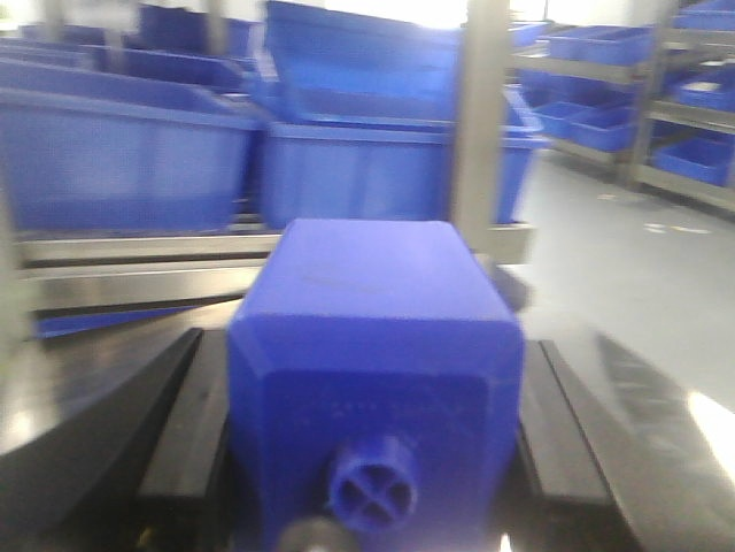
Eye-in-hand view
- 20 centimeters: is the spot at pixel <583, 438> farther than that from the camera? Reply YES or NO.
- NO
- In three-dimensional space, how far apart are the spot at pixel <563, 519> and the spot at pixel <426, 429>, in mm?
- 20 millimeters
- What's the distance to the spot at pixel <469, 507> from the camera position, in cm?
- 8.5 centimeters
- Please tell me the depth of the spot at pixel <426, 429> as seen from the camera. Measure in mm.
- 81 millimeters
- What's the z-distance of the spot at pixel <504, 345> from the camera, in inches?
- 3.1 inches
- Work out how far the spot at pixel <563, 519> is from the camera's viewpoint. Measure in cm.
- 7.1 centimeters
